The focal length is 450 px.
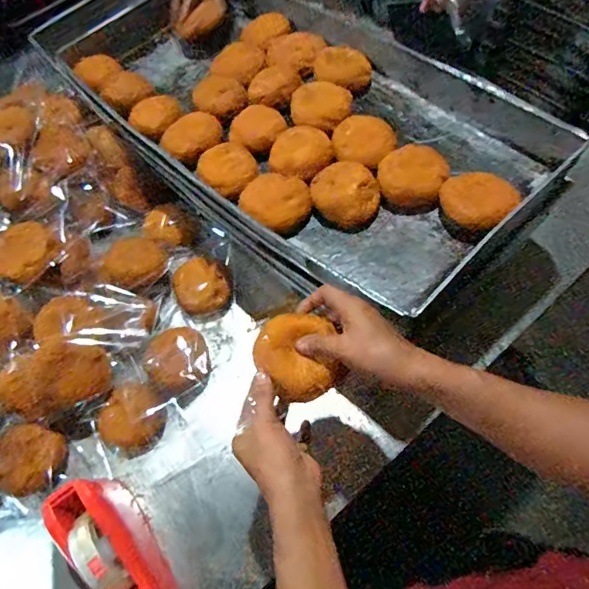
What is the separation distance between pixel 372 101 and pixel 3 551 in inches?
32.77

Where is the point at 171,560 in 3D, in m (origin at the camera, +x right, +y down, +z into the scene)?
(-0.156, 0.338, 0.567)

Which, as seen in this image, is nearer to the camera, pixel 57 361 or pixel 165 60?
pixel 57 361

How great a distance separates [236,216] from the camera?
2.020 ft

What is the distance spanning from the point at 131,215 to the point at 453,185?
1.727 ft

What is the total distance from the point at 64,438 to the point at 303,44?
736mm

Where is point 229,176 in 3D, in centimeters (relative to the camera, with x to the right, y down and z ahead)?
(-9.3, -16.8, 65.0)

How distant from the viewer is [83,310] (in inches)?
25.72

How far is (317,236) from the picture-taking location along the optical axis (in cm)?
63.6

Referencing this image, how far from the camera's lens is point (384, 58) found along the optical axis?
748 millimetres

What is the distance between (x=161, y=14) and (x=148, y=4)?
3.2 centimetres

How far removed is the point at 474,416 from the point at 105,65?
828mm

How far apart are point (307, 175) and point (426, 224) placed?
181mm

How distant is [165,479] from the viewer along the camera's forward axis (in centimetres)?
60.9

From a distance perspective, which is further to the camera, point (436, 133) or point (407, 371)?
point (436, 133)

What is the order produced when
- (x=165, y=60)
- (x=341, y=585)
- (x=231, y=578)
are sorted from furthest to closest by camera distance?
(x=165, y=60) > (x=231, y=578) > (x=341, y=585)

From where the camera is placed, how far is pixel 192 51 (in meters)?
0.890

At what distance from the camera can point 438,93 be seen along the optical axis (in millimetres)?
719

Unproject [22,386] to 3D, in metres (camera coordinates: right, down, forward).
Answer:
(-0.366, 0.124, 0.599)

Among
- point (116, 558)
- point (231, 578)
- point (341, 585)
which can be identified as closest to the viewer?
point (341, 585)

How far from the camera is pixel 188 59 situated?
86.0 centimetres

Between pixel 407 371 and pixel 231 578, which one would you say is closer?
pixel 407 371

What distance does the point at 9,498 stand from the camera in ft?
1.911
